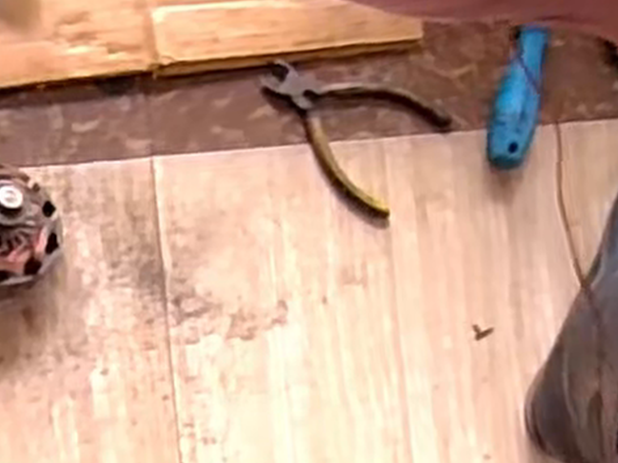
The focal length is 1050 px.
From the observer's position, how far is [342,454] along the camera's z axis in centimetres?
66.8

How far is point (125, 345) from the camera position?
0.650 metres

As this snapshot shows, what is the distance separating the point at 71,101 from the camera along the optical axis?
652 millimetres

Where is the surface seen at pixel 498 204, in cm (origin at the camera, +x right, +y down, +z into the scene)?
(12.3, -1.7, 69.0)

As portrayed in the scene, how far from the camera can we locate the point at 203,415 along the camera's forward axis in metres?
0.655

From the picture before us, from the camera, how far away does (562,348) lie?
2.125 ft

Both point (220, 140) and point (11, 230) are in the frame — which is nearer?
point (11, 230)

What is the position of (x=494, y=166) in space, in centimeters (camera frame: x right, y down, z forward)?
(12.0, -4.2, 68.9)

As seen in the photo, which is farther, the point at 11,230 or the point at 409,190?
the point at 409,190

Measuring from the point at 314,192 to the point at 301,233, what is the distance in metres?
0.027

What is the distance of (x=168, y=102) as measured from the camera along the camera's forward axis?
665 millimetres

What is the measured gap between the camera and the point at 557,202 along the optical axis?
69.3 cm

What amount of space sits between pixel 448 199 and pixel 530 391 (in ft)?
0.444

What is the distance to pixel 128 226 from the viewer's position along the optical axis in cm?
65.6

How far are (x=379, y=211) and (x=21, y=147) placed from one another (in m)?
0.229

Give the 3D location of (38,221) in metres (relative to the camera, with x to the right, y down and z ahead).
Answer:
(-0.159, -0.006, 0.612)

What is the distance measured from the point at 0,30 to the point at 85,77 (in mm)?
58

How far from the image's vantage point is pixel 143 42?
64.6cm

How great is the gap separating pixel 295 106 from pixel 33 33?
0.168 m

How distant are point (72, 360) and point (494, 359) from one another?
269 millimetres
